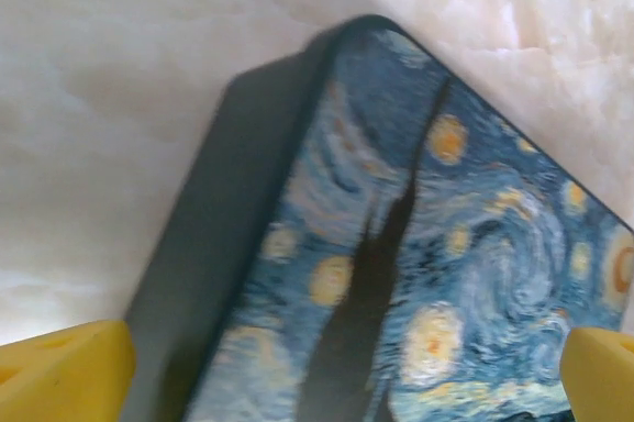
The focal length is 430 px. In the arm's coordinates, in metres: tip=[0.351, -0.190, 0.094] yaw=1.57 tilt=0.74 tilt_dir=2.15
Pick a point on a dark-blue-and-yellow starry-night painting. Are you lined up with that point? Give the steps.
Dark-blue-and-yellow starry-night painting: at (431, 264)
Going straight down, the gripper lands at: (336, 339)
Error right in the picture ≈ 0.029 m
Error up in the picture ≈ 0.013 m
Picture right, in the arm's axes = (cos(yaw), sin(yaw)) = (cos(1.57), sin(1.57)) = (0.001, 1.000)
Picture up, in the arm's axes = (-sin(yaw), cos(yaw)) = (-1.000, 0.001)
Move = error right · picture right + error up · picture up = 0.029 · (0.001, 1.000) + 0.013 · (-1.000, 0.001) = (-0.013, 0.029) m
New position = tip + move = (0.351, -0.190) + (-0.013, 0.029) = (0.338, -0.161) m
Distance to move = √((-0.013)² + 0.029²) = 0.032 m
Lined up (within 0.02 m)? 0.032 ≥ 0.02, so no
